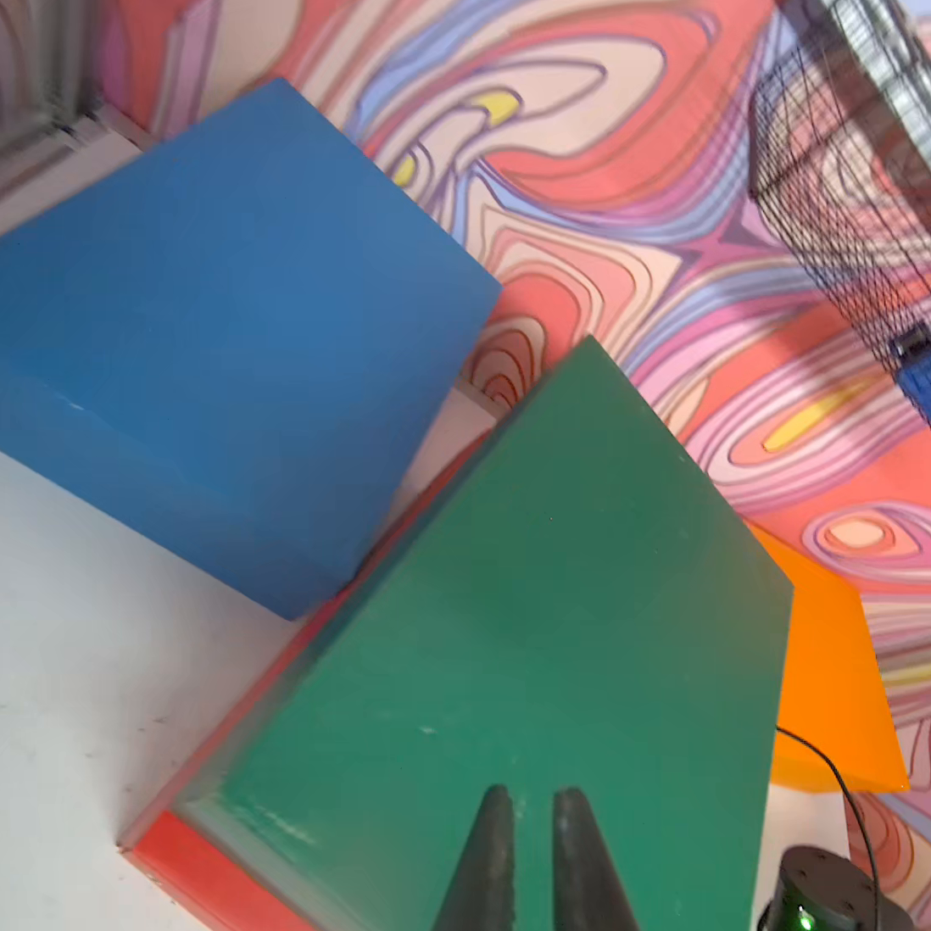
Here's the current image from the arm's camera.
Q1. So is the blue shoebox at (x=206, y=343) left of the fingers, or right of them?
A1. left

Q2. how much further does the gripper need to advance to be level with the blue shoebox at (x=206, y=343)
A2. 29.3 cm

